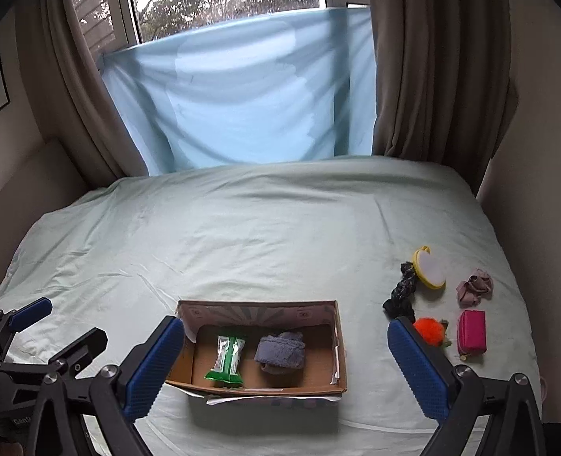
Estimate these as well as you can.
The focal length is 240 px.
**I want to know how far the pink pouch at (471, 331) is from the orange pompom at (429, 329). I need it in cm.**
The segment joining the pink pouch at (471, 331) and the orange pompom at (429, 329) has a length of 11.9 centimeters.

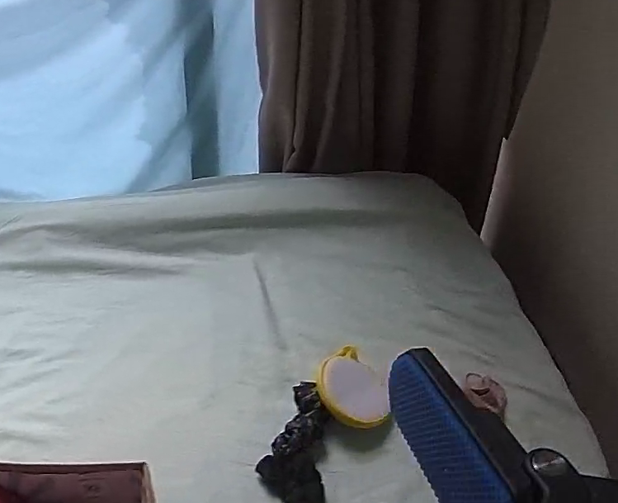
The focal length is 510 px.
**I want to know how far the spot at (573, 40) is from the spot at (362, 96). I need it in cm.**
The segment joining the spot at (573, 40) and the spot at (362, 96) has a length of 43.9 centimeters.

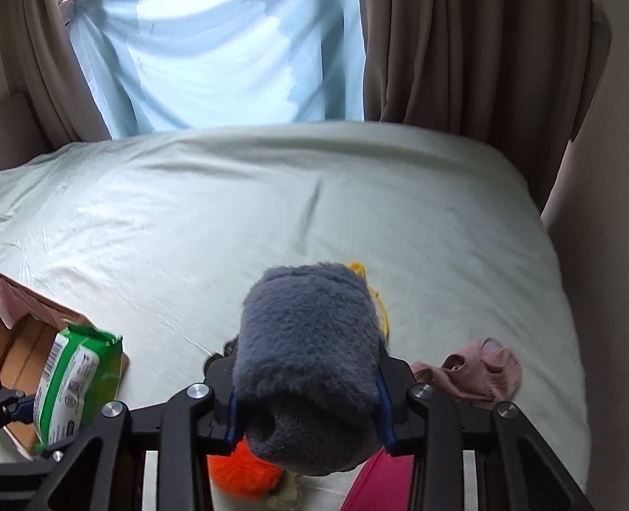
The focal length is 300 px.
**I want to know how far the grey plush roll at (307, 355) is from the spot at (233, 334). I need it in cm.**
The segment joining the grey plush roll at (307, 355) and the spot at (233, 334) has a length of 26.5 centimeters.

